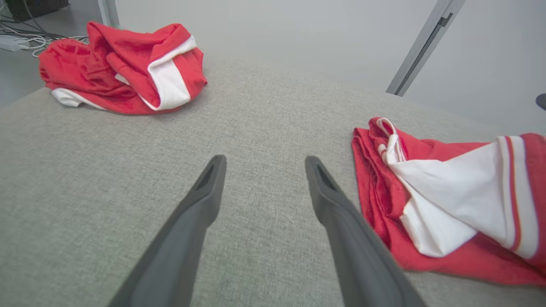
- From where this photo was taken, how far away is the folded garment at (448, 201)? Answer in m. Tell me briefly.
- About 0.158 m.
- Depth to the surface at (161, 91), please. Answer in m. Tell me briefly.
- The depth is 0.201 m.
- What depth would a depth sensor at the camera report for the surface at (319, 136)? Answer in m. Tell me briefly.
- 0.234 m.
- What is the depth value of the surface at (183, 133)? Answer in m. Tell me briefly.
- Maybe 0.208 m.
